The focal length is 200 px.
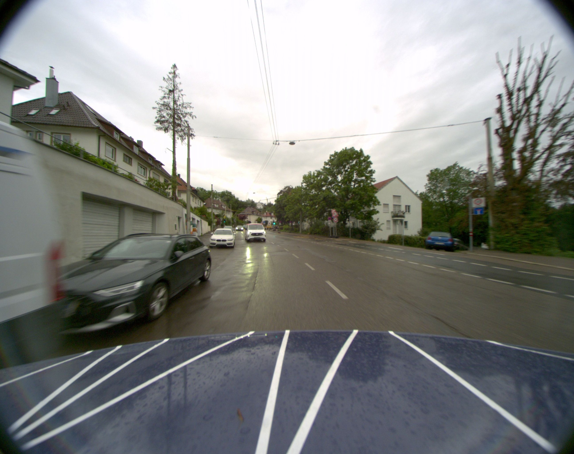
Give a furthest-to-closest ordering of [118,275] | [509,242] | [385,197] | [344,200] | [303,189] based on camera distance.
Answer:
[303,189] → [385,197] → [344,200] → [509,242] → [118,275]

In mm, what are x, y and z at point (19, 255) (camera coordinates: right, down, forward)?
(-2204, 217, 1651)

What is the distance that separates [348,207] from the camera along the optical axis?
25263mm

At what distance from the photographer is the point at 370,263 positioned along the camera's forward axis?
896cm

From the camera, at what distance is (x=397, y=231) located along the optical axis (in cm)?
3299

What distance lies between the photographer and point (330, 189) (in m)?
30.7

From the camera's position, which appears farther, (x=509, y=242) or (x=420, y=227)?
(x=420, y=227)

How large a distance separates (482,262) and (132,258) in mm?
13552

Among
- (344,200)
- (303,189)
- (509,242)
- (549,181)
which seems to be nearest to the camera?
(509,242)

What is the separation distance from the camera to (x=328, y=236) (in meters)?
29.0

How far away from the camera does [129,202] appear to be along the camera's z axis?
9.60m

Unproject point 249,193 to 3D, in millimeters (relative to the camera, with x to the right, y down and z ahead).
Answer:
(-8122, -7522, 42058)

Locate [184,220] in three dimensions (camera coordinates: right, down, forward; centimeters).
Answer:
(-925, -77, 1794)

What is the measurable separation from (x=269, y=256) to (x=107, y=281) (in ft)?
28.8

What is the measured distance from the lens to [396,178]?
3306 centimetres

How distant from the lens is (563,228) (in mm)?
12636

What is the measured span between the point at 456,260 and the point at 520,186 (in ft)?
23.5

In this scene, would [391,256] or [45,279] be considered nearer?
[45,279]

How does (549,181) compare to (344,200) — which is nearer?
(549,181)

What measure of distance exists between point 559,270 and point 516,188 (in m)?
6.69

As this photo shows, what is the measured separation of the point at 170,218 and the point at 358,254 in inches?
512

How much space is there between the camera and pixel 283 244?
18.4 m

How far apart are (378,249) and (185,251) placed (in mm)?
12978
